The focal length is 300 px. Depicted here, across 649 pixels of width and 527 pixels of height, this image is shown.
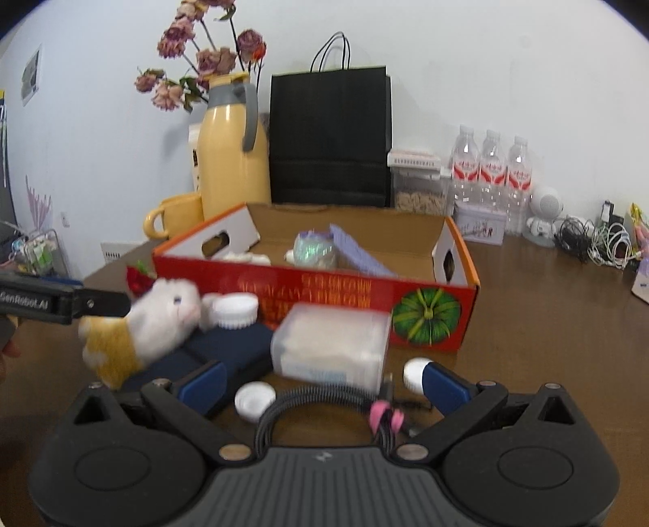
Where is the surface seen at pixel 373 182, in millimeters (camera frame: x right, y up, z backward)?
(93, 212, -553)

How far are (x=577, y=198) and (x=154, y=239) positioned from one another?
3.083 feet

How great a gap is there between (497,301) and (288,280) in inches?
10.01

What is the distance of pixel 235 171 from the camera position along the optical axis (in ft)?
1.585

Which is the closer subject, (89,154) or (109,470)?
(109,470)

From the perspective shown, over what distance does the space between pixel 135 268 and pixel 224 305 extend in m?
0.153

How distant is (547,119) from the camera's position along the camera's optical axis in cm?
44.9

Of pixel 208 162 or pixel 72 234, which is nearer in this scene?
pixel 208 162

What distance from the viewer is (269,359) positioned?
0.751 feet

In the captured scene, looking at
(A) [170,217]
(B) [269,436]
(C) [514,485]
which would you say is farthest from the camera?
(A) [170,217]

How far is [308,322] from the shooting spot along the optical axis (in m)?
0.235

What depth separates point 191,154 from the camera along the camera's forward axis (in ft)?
1.849

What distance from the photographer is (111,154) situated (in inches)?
33.06

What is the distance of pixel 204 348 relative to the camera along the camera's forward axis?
0.218 metres

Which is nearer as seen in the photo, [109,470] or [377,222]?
[109,470]

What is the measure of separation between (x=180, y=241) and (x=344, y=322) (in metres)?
0.230

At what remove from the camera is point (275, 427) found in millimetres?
190

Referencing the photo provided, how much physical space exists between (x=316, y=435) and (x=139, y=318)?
6.30 inches

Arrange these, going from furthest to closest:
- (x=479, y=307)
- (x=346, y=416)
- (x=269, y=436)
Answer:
(x=479, y=307) > (x=346, y=416) > (x=269, y=436)

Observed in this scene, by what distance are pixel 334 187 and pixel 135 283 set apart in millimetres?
418

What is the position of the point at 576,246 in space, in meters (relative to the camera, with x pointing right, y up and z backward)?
(0.548, 0.101, -0.485)

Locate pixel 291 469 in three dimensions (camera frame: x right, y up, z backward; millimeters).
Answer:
(-7, -34, -50)

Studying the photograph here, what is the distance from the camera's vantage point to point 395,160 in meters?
0.482
